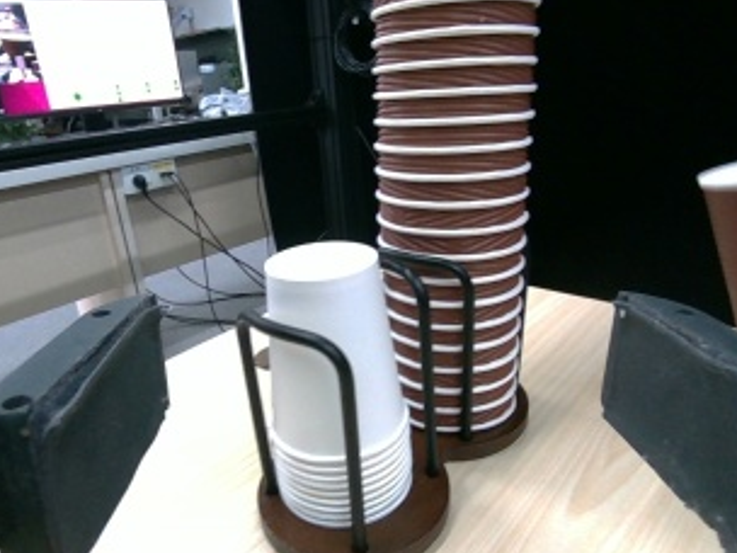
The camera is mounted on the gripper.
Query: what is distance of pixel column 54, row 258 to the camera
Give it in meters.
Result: About 1.416 meters.
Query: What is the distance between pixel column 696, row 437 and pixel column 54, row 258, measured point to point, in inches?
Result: About 64.1 inches.
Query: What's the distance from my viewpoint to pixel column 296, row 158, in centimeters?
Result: About 148.1 centimeters.
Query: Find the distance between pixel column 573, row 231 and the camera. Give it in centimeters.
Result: About 109.0 centimeters.
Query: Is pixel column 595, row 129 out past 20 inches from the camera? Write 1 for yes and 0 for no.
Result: 1
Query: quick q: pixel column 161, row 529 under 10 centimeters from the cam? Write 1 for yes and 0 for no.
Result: 0
